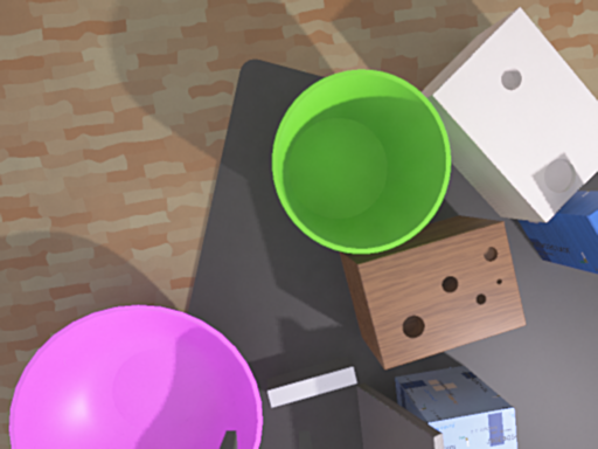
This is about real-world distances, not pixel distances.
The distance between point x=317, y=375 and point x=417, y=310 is 10.0 cm.
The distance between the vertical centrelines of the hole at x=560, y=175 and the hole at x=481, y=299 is 10.4 cm.
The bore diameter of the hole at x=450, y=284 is 1.2 cm.
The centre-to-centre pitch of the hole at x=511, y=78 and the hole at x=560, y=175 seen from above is 7.7 cm.
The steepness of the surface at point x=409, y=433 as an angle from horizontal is 69°.
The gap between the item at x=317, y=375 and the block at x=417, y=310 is 2.0 cm.
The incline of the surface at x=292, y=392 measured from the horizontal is 0°.
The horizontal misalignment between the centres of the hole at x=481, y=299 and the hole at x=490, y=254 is 3.2 cm.
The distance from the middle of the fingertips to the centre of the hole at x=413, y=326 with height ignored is 10.5 cm.
